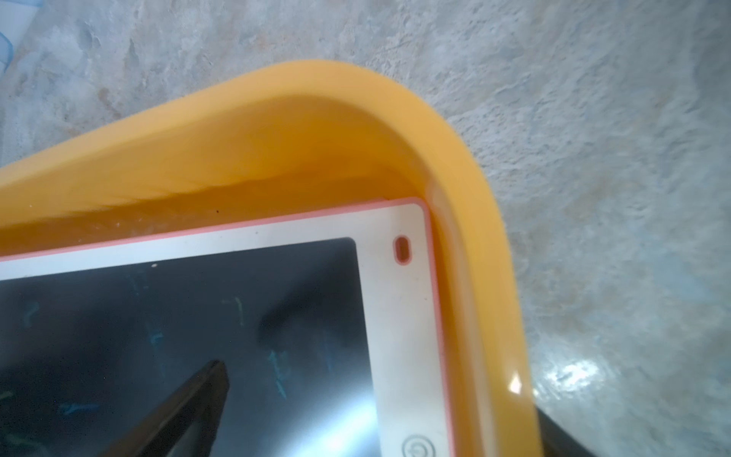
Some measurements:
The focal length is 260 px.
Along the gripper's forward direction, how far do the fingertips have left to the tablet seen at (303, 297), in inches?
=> 0.6 inches
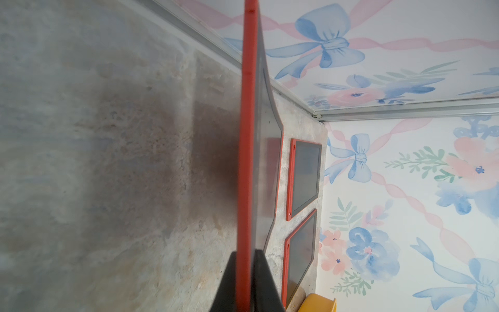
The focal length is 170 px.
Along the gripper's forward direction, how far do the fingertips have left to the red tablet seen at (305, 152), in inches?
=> 11.1 inches
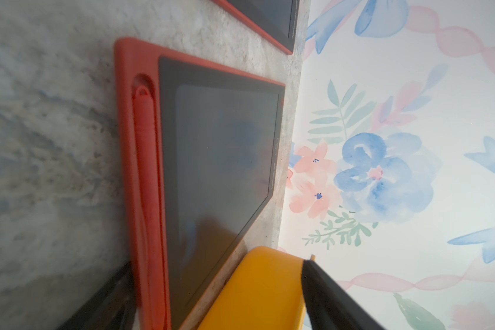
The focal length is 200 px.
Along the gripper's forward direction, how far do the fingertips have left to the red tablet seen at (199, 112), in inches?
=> 1.7 inches
